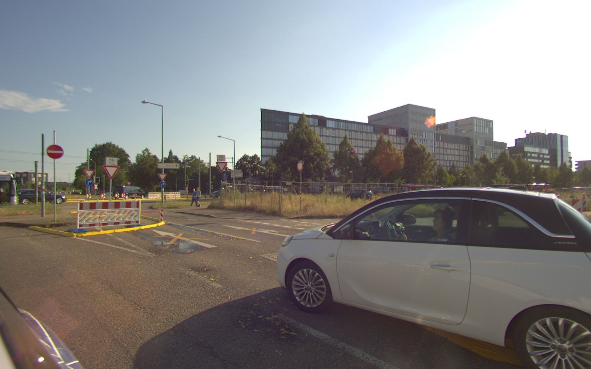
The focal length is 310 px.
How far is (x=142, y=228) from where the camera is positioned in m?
11.9

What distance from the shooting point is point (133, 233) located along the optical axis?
11573mm

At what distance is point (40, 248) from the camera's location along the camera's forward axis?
811 cm

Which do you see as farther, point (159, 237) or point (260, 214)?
point (260, 214)

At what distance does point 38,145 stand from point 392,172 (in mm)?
57287

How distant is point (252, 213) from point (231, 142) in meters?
33.4

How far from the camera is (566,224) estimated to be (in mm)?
2310

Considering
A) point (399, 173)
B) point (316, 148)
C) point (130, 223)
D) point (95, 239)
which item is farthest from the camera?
point (399, 173)

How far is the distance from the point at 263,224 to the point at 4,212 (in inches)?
754

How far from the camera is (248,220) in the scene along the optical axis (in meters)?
16.6

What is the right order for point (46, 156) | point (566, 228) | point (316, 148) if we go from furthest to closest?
point (316, 148)
point (46, 156)
point (566, 228)

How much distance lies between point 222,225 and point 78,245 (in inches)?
240

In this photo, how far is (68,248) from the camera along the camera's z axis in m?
8.18

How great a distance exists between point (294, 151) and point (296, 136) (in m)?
2.92

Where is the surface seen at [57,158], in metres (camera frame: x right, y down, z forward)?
(-9.80, -1.02, 12.91)

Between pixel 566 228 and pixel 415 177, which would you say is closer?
pixel 566 228

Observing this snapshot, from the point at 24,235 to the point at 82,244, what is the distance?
3770mm

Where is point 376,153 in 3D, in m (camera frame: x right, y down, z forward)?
(17.86, -6.10, 64.08)

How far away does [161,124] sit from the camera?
30.0 meters

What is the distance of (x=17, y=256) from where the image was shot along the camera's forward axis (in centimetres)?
714

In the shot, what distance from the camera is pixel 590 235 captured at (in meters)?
2.27

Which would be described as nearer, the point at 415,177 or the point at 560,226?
the point at 560,226

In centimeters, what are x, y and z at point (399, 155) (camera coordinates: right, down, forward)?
(2226, -556, 6316)
